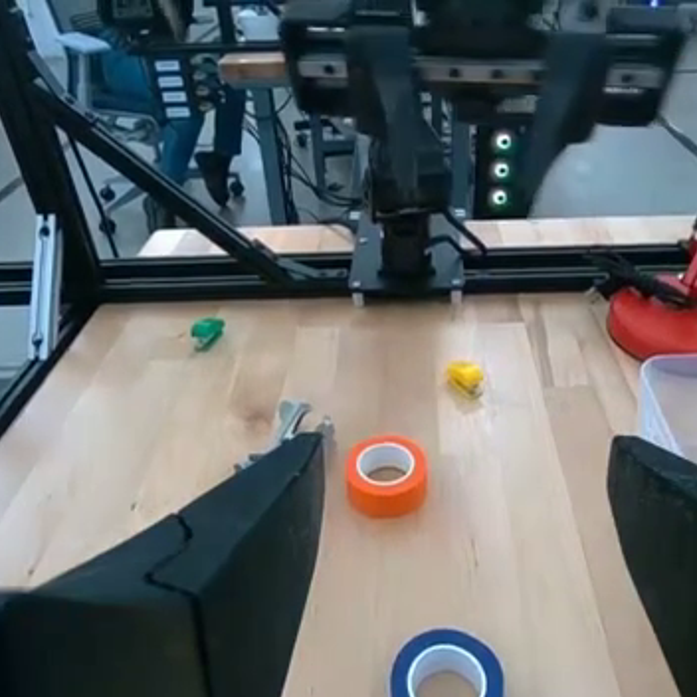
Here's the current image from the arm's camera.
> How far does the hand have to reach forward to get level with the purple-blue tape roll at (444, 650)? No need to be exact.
7 inches.
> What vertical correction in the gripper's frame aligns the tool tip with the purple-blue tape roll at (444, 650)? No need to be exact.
9 inches down.
